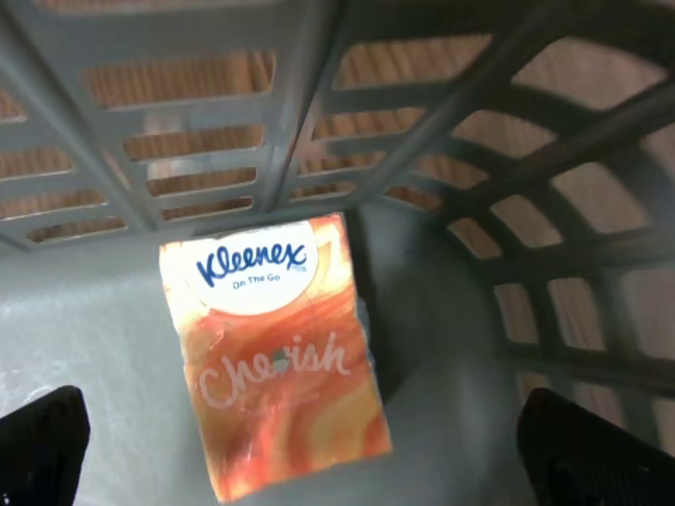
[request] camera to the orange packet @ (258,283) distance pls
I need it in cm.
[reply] Roughly 13.0 centimeters.
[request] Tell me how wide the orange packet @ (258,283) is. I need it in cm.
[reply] Roughly 5.2 centimeters.
